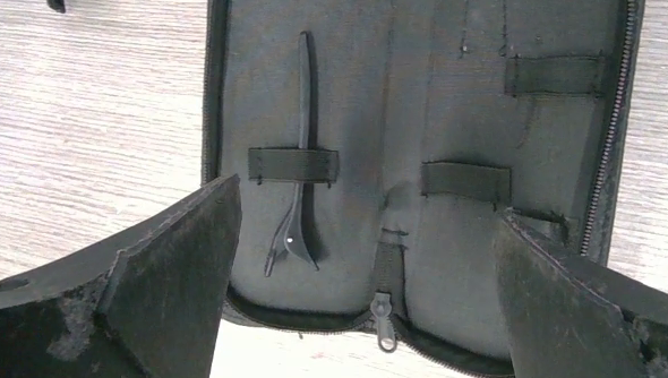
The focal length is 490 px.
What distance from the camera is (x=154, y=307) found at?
0.098 m

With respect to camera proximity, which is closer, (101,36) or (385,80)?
(385,80)

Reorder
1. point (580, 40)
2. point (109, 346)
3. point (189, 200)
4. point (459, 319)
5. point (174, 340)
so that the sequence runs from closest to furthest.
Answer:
1. point (109, 346)
2. point (174, 340)
3. point (189, 200)
4. point (580, 40)
5. point (459, 319)

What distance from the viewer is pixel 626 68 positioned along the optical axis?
17.1cm

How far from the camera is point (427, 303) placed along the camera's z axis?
0.781 ft

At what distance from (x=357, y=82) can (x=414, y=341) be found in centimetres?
12.9

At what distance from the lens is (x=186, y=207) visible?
12.6cm

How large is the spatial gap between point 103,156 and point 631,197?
0.943 ft

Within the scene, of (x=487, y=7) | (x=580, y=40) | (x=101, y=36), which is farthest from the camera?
(x=101, y=36)

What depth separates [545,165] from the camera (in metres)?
0.196

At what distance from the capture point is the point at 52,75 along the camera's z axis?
0.307 m

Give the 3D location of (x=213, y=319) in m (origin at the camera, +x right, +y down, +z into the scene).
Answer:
(-0.031, 0.034, 0.133)

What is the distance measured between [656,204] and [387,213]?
121 mm

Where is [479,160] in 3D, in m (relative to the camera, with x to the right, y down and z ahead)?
(0.066, -0.013, 0.216)

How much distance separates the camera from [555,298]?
96mm

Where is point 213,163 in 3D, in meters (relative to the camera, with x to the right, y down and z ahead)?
(-0.057, -0.012, 0.238)

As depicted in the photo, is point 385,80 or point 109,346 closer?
point 109,346

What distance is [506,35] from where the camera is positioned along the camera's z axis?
20.1 centimetres

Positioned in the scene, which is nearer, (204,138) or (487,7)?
(487,7)

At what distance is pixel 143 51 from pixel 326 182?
0.448 feet

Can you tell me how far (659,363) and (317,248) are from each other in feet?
0.623

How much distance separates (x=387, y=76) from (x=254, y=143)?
0.071 m

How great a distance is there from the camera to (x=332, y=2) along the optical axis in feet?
0.743
